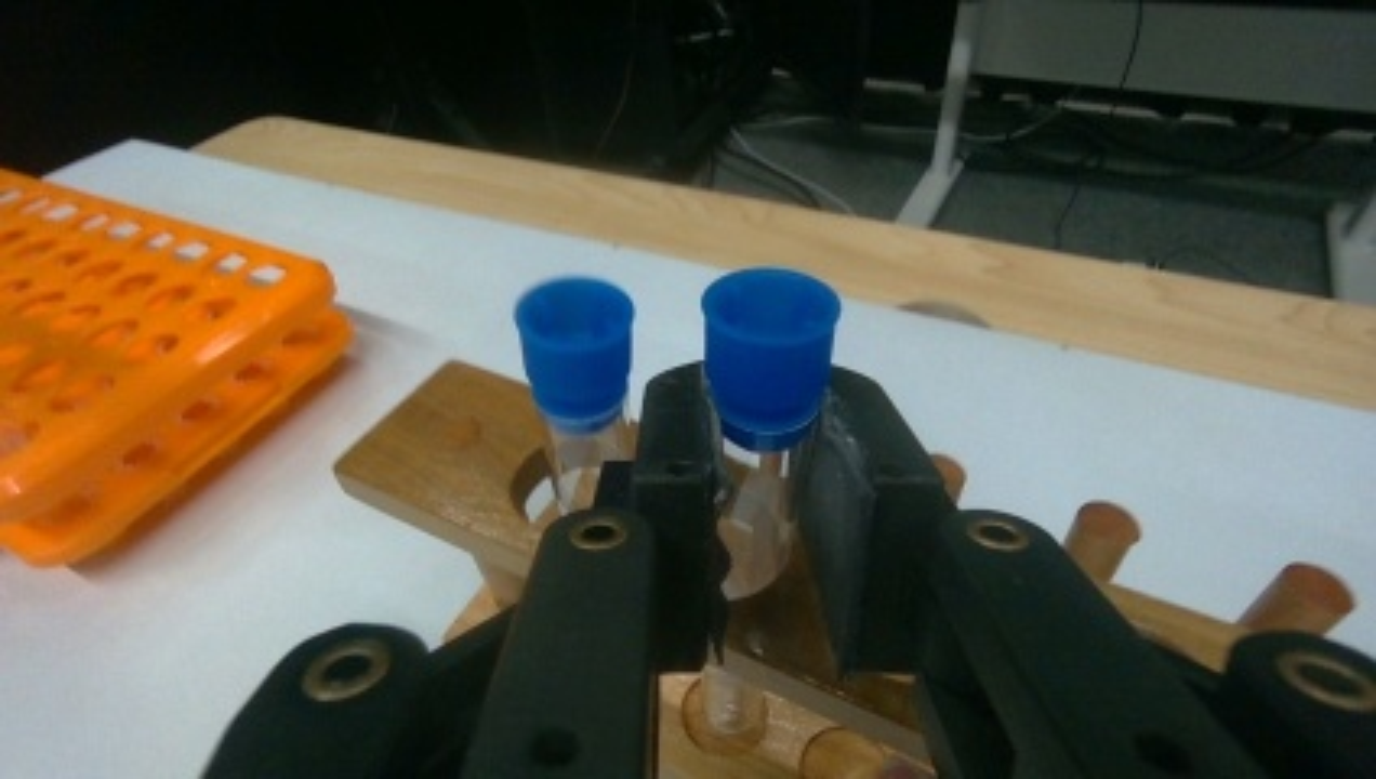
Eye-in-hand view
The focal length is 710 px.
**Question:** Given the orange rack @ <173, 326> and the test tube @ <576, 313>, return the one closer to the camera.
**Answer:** The test tube is closest.

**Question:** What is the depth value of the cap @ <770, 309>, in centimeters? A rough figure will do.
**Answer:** Close to 7 cm.

